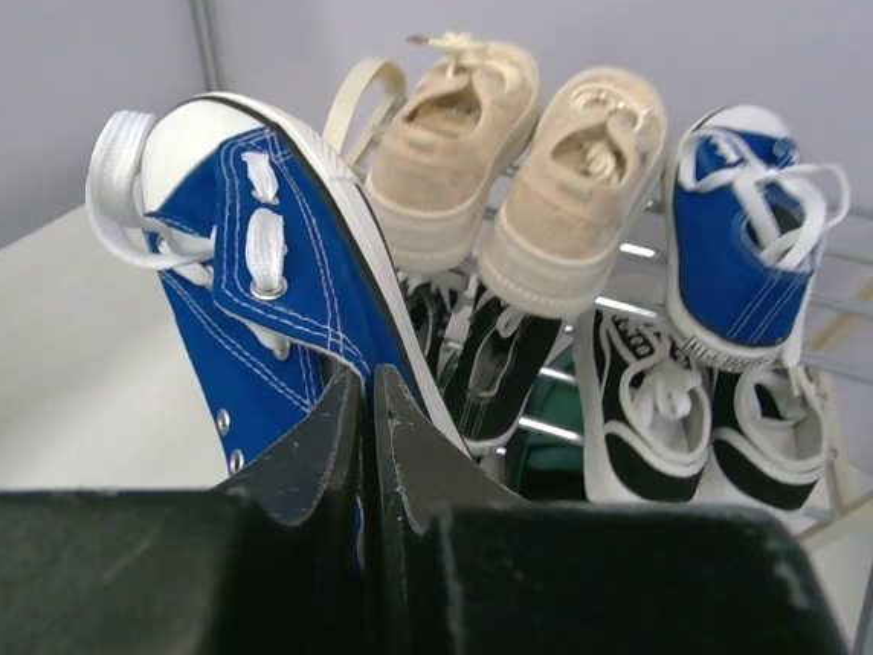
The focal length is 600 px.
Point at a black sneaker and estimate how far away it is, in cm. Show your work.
Pixel: (508, 342)
Endpoints: (458, 360), (529, 392)
Size in pixels = √((529 − 458)² + (392 − 360)²) = 78 px
Actual size ≈ 6.6 cm
Distance from the camera = focal length × actual size ÷ size in pixels = 600 × 6.6 ÷ 78 = 50.8 cm
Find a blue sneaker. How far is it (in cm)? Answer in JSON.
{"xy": [264, 243], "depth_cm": 17.3}
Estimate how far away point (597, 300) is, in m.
0.372
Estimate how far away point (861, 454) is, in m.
0.688
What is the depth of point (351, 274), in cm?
16.2
